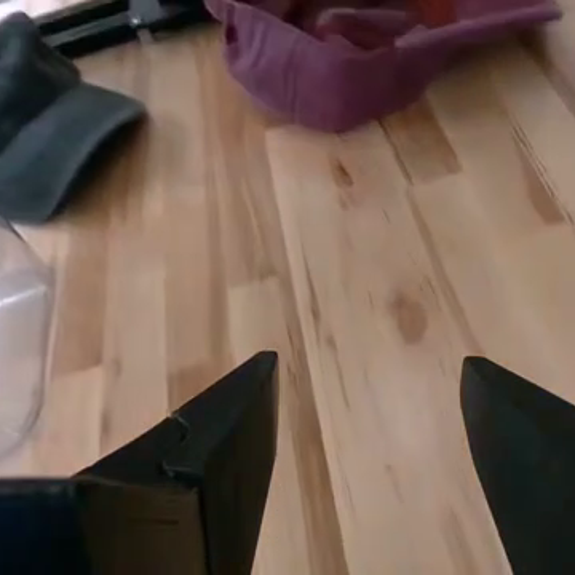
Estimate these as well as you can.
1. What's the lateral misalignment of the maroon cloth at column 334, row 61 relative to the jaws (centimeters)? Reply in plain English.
The sideways correction needed to align the end effector with the maroon cloth at column 334, row 61 is 1.2 centimeters left.
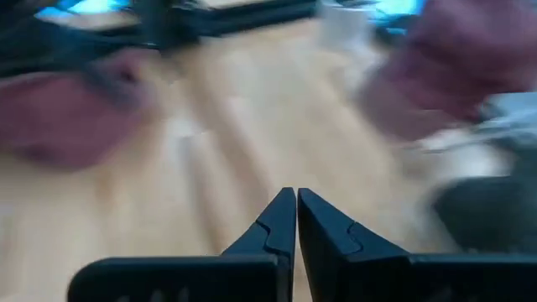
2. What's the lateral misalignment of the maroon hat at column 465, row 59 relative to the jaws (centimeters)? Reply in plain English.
The sideways correction needed to align the end effector with the maroon hat at column 465, row 59 is 19.6 centimeters right.
